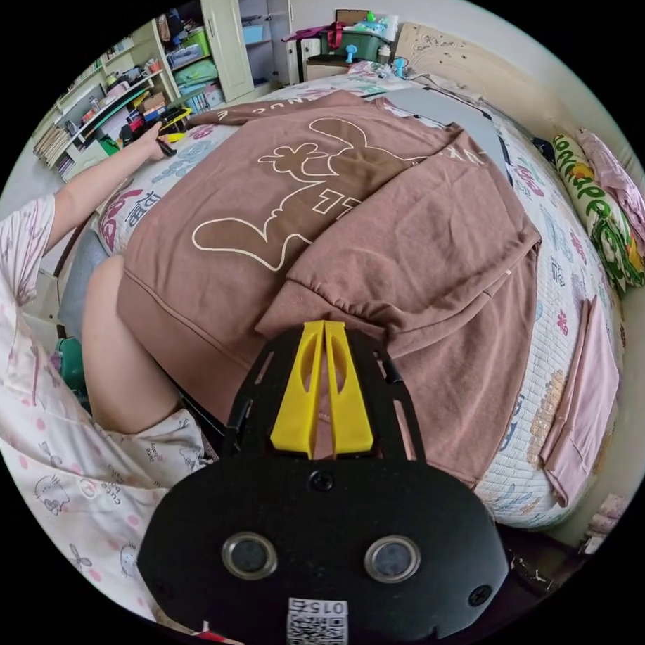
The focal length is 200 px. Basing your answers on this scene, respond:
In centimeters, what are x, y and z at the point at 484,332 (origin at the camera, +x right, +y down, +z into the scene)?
(25.0, 1.3, 24.5)

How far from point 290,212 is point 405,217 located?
19.6cm

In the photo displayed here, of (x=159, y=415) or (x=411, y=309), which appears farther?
(x=159, y=415)

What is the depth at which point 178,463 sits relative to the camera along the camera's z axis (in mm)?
320

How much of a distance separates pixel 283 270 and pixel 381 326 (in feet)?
0.518

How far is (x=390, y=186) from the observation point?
30.0cm

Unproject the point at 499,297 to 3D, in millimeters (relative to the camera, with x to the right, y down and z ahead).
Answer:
(311, -47, 265)

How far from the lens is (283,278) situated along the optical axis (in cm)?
27.7

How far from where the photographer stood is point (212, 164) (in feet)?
1.207

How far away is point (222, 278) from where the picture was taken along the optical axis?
0.279 m

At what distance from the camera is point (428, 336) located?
0.812 feet

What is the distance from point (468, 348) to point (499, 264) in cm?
17.6

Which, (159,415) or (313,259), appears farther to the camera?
(159,415)

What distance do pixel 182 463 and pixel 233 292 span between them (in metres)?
0.435

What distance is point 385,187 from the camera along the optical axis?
0.301 meters

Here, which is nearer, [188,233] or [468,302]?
[468,302]

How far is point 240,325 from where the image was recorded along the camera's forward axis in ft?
0.851

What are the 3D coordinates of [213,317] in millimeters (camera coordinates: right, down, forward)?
(-157, -8, 263)

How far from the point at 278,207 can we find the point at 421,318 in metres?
0.294

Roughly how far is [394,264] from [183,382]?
355 millimetres

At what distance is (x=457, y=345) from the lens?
24.6 cm
